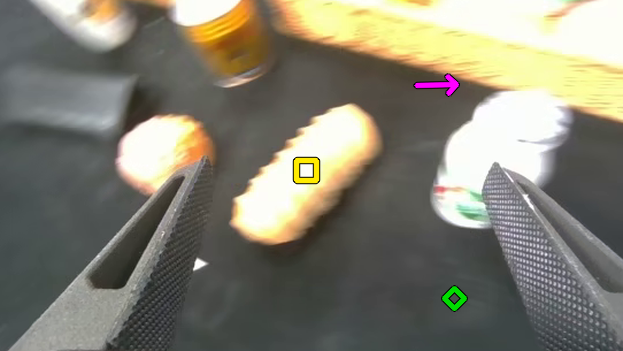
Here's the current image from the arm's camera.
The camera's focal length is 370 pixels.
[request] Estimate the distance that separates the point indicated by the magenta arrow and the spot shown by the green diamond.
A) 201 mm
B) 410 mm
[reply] A
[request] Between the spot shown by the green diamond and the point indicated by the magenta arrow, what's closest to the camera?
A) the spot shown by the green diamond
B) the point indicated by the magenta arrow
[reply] A
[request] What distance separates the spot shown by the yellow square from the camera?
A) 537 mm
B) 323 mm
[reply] B
